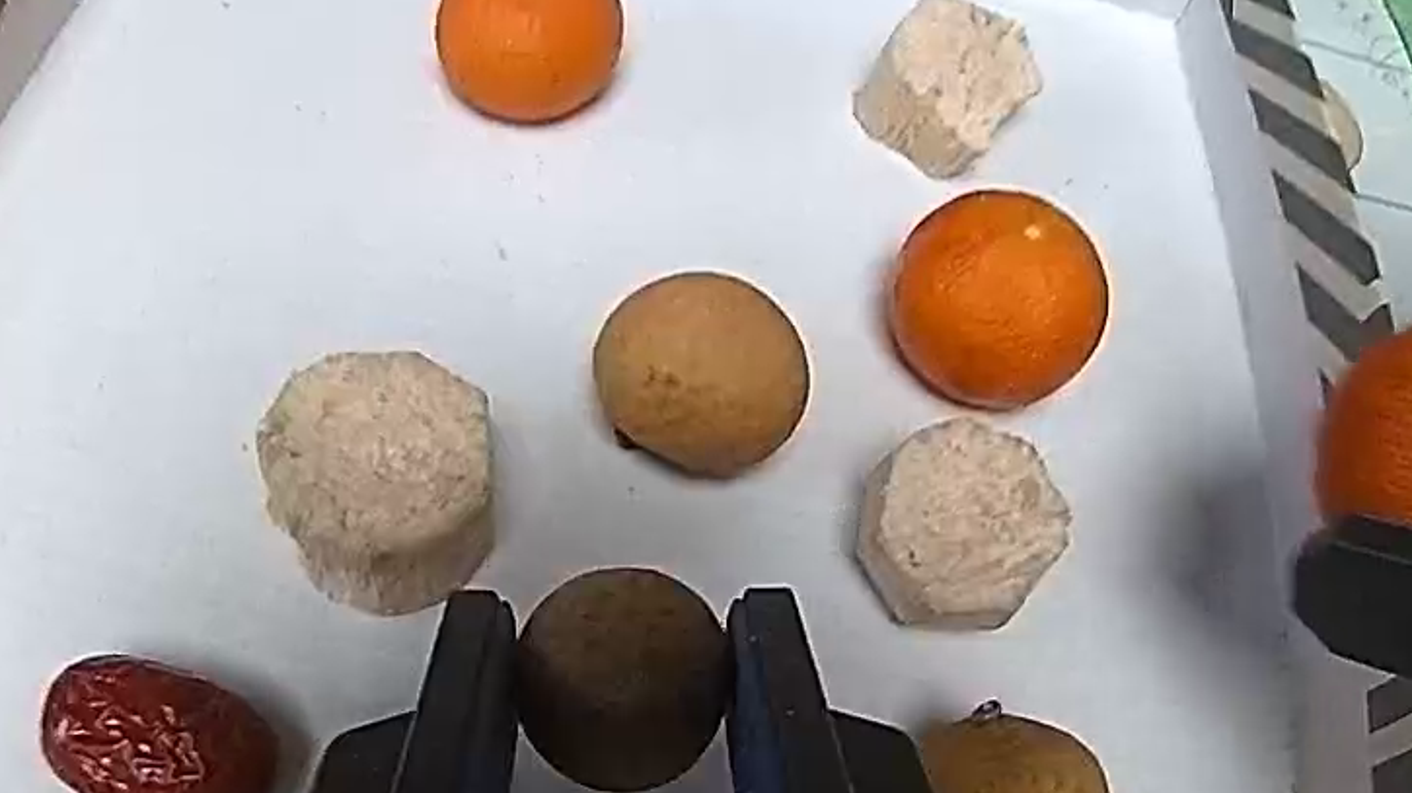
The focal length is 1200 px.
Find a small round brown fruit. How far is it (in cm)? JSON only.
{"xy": [626, 659], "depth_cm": 10.9}
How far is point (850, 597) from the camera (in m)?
0.155
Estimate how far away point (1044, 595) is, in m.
0.158
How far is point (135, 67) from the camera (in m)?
0.195
